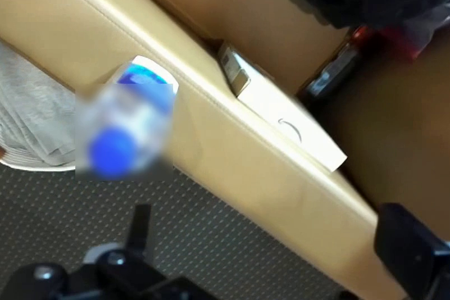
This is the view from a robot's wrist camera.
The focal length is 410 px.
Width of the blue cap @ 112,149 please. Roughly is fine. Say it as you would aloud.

three centimetres

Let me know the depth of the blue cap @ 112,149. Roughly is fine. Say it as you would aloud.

twenty-eight centimetres

